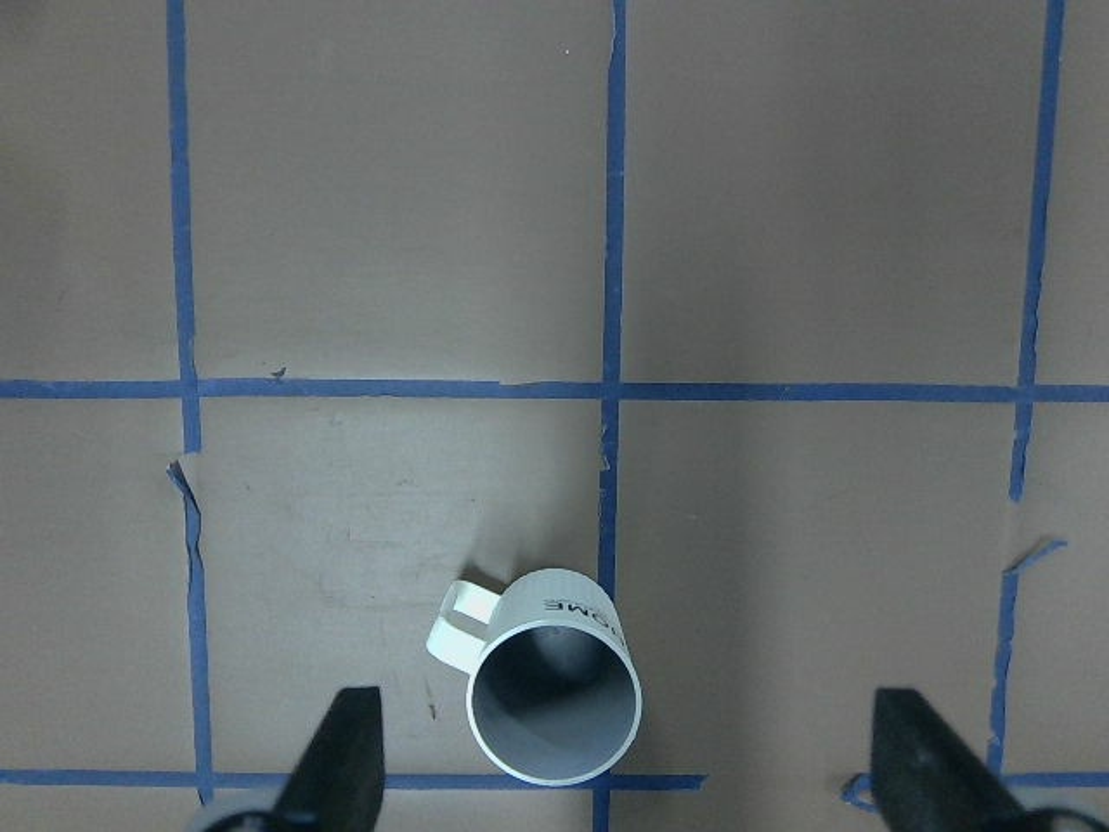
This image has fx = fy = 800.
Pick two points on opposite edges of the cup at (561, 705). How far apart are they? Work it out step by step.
Physical size ~ 10.4 cm
Edges: (502, 594), (598, 772)
Size in pixels = sqrt((598 - 502)**2 + (772 - 594)**2) = 202 px
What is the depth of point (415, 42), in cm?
43.6
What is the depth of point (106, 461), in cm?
46.0
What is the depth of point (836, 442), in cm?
46.4
